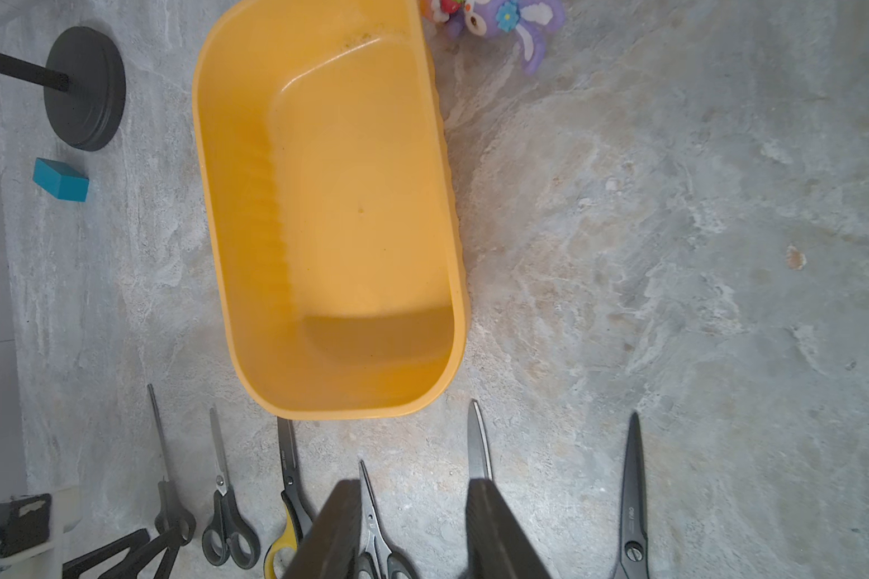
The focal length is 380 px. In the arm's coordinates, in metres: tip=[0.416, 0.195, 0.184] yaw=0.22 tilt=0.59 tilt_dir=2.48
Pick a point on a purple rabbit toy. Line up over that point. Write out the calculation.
Purple rabbit toy: at (485, 1)
Where the gripper would land: (515, 356)
Gap right in the image ~ -0.014 m
Gap up in the image ~ 0.197 m
Image right, in the arm's axes = (cos(yaw), sin(yaw)) = (cos(0.22), sin(0.22)) = (0.976, 0.218)
Image up, in the arm's axes = (-sin(yaw), cos(yaw)) = (-0.218, 0.976)
Move = gap right * image right + gap up * image up = -0.014 * (0.976, 0.218) + 0.197 * (-0.218, 0.976) = (-0.057, 0.189) m
Target = tip + move = (0.416, 0.195) + (-0.057, 0.189) = (0.359, 0.384) m
Length of the move = sqrt((-0.057)**2 + 0.189**2) = 0.197 m
Lined up before the move (within 0.02 m)? 0.197 >= 0.02, so no
